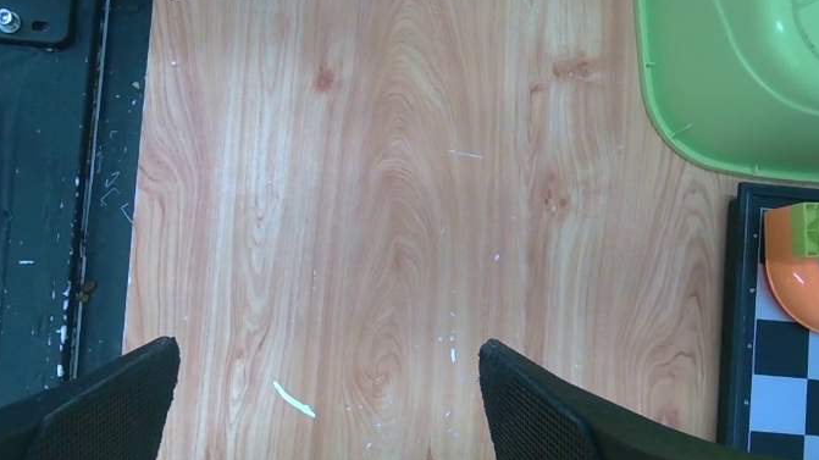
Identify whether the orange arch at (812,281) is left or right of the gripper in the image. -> right
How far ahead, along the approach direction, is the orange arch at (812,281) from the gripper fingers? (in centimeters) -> 12.7 centimeters
